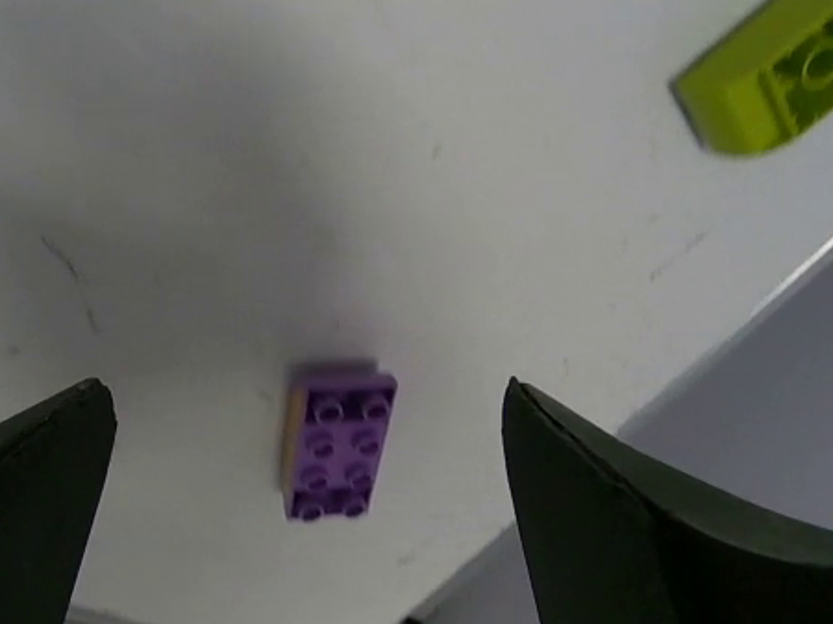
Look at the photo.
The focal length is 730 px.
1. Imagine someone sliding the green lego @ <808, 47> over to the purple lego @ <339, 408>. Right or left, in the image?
left
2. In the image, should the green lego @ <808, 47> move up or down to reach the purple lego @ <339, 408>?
down
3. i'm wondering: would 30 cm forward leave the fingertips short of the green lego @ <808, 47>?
No
